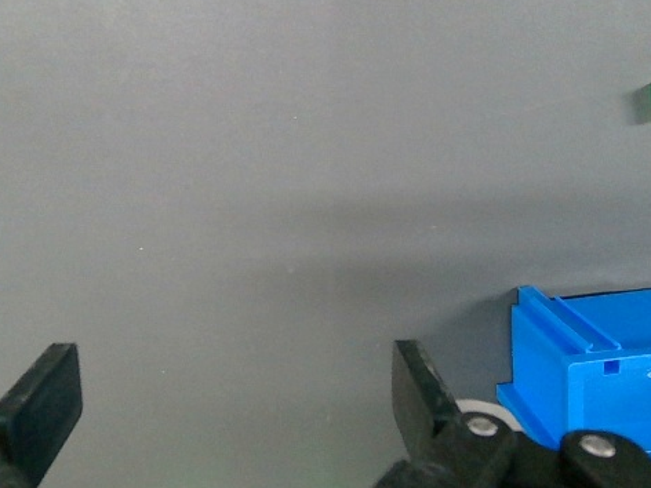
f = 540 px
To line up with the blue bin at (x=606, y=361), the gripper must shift right.
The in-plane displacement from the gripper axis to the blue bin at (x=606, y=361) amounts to 0.276 metres to the right and 0.109 metres down.
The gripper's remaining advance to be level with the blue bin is 0.250 metres.
